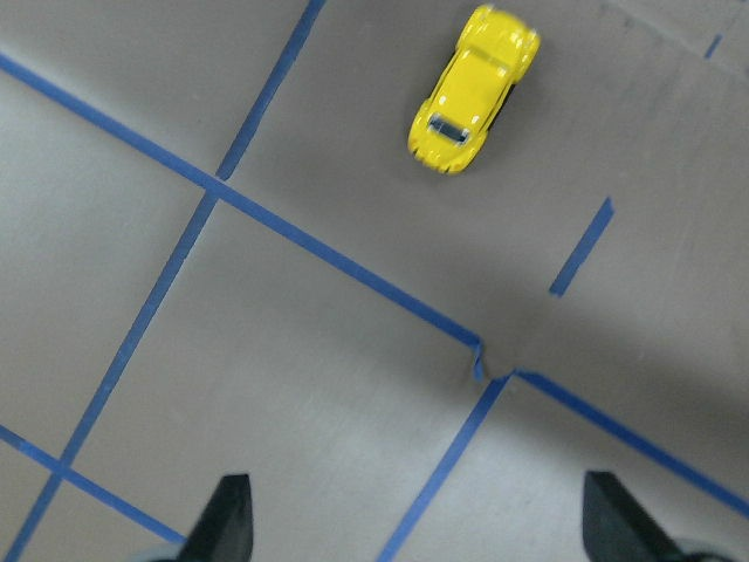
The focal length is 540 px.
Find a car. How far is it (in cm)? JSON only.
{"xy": [495, 47], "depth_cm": 34.5}
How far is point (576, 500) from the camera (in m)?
0.391
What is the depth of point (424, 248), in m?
0.380
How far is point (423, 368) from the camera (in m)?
0.387
